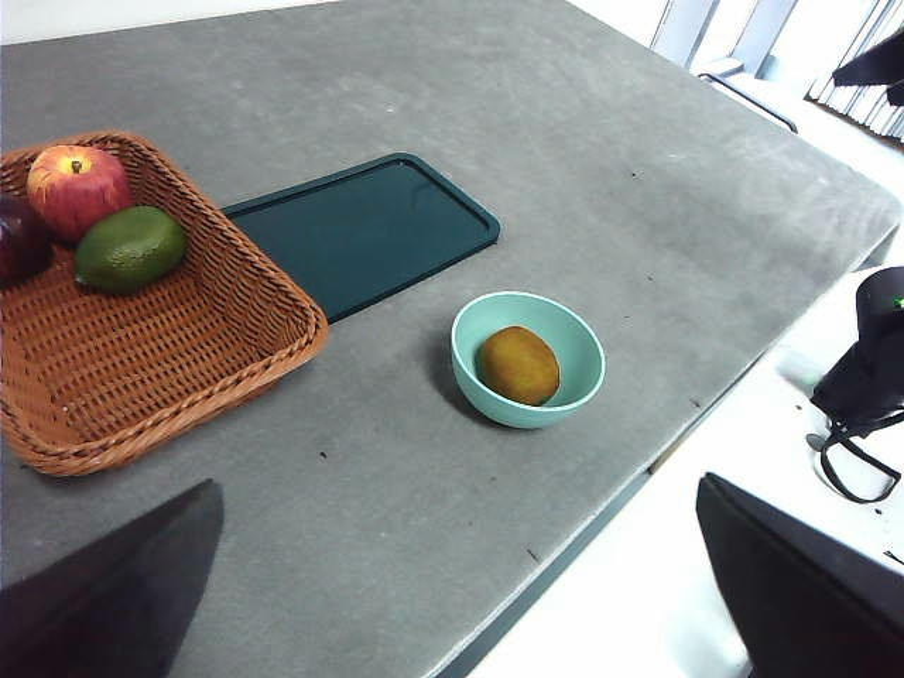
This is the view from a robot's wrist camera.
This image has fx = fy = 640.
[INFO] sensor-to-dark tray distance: 615 mm
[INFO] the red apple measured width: 68 mm
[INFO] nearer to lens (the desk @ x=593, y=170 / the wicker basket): the wicker basket
